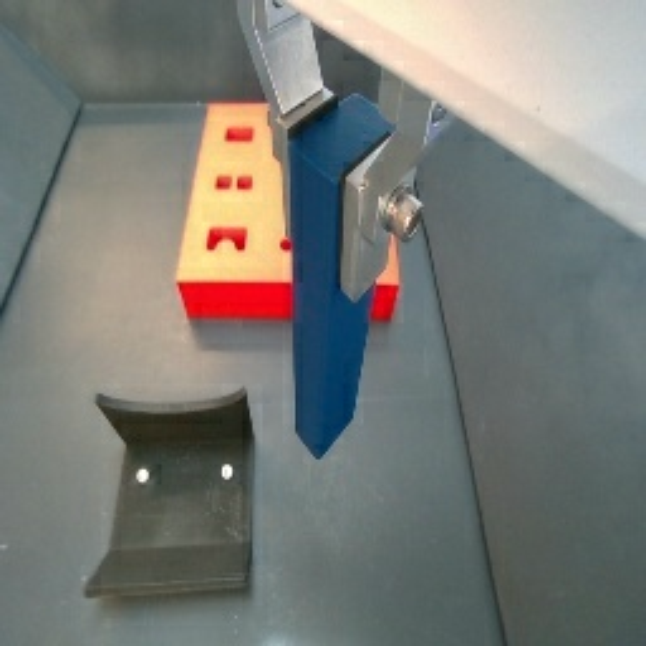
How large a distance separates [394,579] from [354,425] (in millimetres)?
109

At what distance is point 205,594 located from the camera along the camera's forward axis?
1.061 feet

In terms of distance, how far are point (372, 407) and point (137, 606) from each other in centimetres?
24.4

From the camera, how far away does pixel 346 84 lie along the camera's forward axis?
1.983 feet

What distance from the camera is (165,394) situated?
398 mm

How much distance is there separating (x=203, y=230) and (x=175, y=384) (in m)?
0.127

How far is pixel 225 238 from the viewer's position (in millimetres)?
435

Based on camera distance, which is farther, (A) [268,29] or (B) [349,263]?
(B) [349,263]

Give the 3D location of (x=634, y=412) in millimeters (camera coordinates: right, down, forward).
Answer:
(235, 49, 287)

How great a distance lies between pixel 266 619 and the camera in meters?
0.317

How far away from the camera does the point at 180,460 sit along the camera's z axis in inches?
14.26

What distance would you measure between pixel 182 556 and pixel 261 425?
11.1 cm

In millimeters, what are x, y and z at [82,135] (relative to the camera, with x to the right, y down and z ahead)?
(-340, -205, 567)

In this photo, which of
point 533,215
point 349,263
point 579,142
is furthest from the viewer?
point 533,215

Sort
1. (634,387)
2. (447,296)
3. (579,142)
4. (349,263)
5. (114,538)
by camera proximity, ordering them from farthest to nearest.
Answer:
1. (447,296)
2. (114,538)
3. (634,387)
4. (349,263)
5. (579,142)

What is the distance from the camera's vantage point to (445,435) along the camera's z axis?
389mm

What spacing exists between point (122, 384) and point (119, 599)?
0.152m

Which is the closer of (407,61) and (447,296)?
(407,61)

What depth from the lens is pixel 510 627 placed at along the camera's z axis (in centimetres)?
31.0

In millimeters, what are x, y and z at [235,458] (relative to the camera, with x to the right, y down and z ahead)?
(-74, 94, 365)

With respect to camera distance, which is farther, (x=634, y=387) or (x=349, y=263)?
(x=634, y=387)

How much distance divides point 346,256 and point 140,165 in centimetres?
50.4

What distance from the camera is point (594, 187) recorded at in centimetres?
6.2
